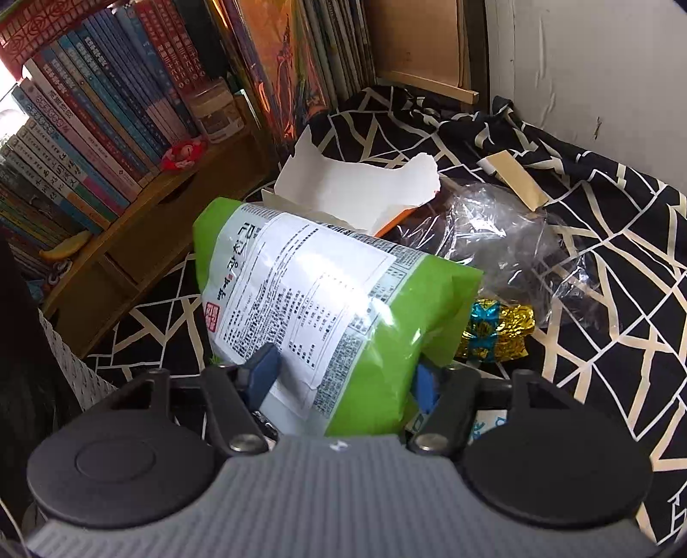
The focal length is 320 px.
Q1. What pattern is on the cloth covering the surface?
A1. Crisscrossing white and beige lines on black

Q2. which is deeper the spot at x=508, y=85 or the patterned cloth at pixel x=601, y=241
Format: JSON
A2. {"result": "spot at x=508, y=85"}

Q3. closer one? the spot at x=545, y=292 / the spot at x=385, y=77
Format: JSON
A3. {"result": "spot at x=545, y=292"}

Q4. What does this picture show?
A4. A gripper reaches toward a green and white package lying among other wrappers on a patterned cloth, with a row of books off to one side.

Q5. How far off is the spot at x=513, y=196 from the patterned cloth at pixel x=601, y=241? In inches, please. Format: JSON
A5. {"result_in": 5}

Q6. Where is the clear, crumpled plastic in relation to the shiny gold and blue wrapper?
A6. The clear plastic is next to the gold and blue wrapper, just behind it.

